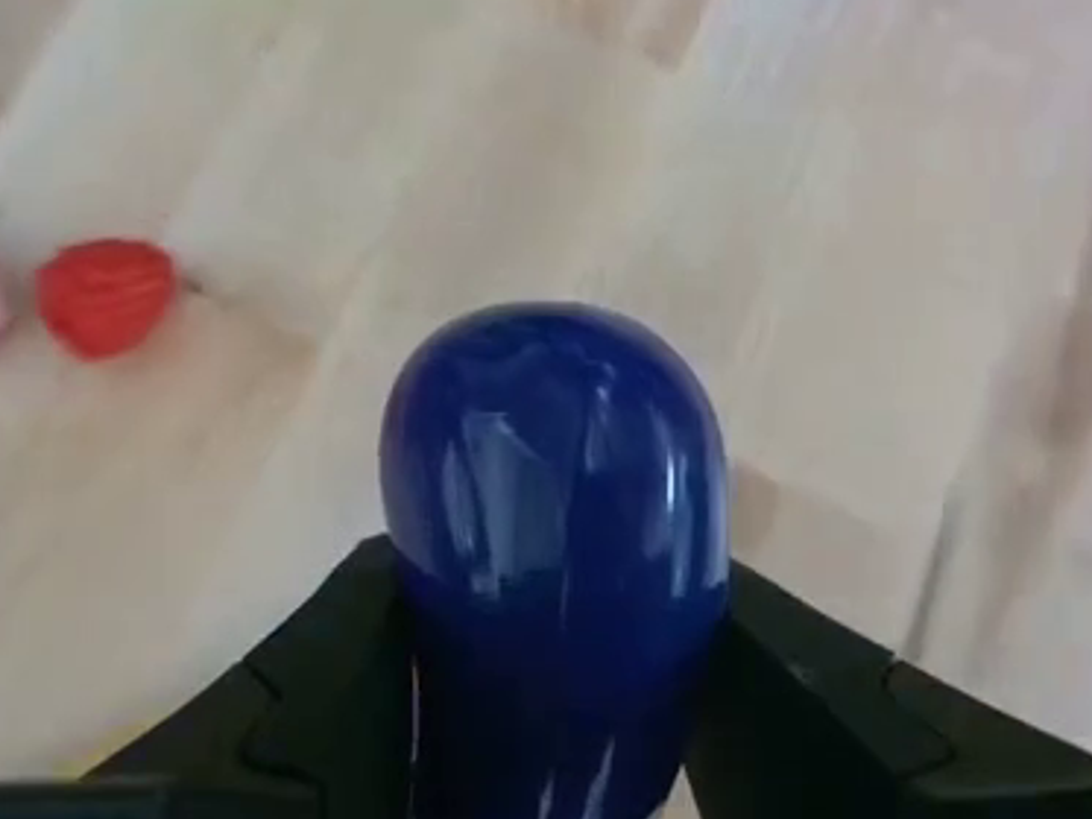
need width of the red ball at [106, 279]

About 24 mm across.

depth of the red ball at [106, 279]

183 mm or so.

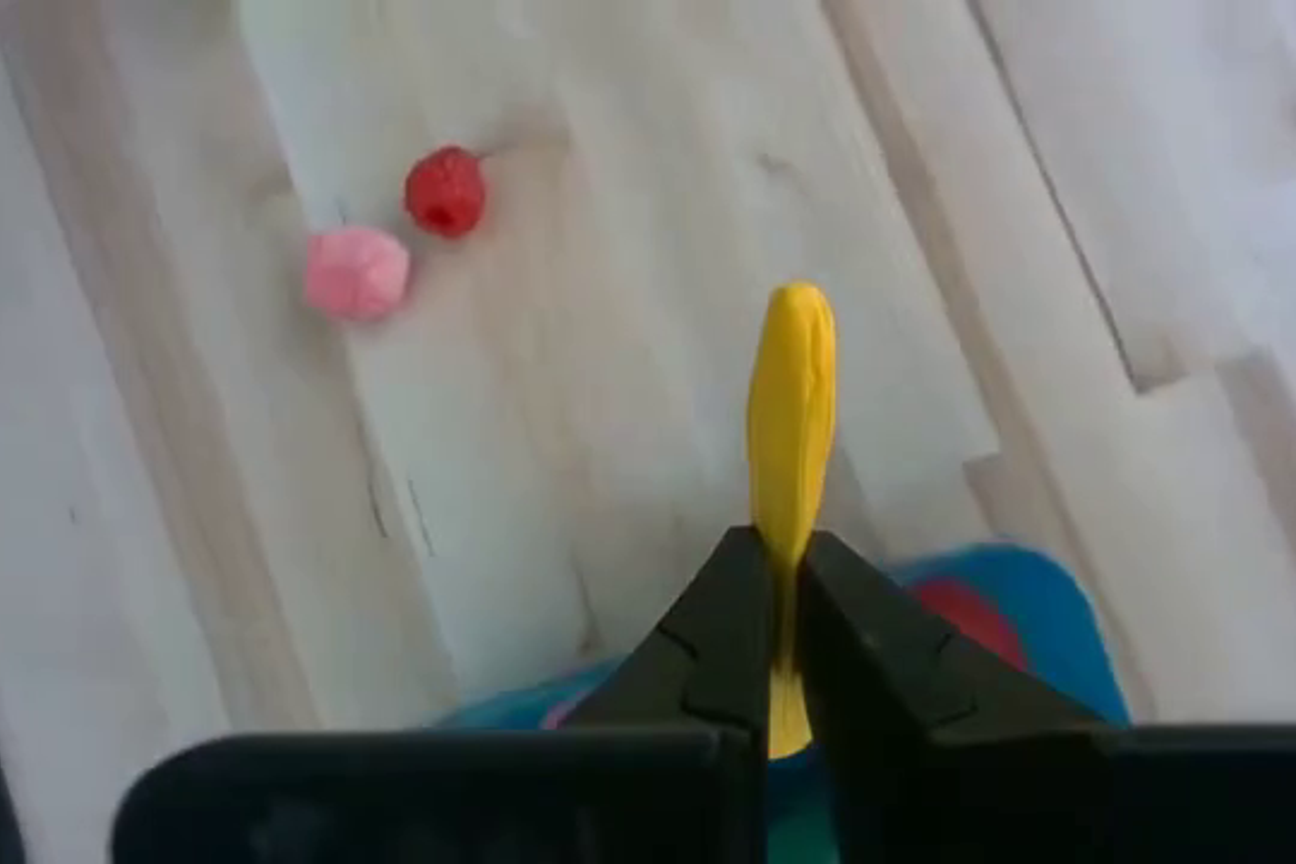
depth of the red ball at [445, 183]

227 mm or so.

